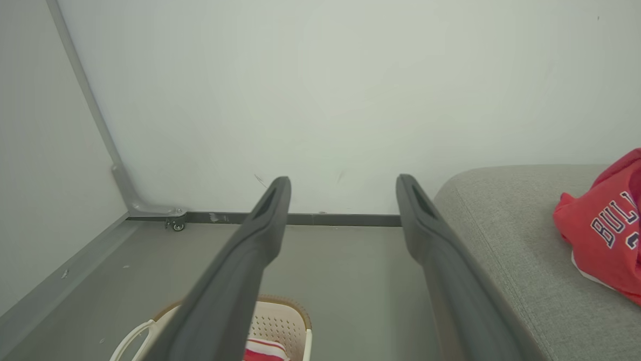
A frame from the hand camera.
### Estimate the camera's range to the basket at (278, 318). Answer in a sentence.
Along the camera's viewing axis, the basket at (278, 318) is 0.518 m out.

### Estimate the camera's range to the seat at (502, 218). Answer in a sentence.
Along the camera's viewing axis, the seat at (502, 218) is 0.355 m out.

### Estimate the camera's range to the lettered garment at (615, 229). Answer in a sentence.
Along the camera's viewing axis, the lettered garment at (615, 229) is 0.214 m out.

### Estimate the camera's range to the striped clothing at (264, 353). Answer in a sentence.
Along the camera's viewing axis, the striped clothing at (264, 353) is 0.483 m out.

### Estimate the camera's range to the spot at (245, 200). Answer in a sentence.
Along the camera's viewing axis, the spot at (245, 200) is 0.930 m out.

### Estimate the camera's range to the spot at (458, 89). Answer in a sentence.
Along the camera's viewing axis, the spot at (458, 89) is 0.647 m out.

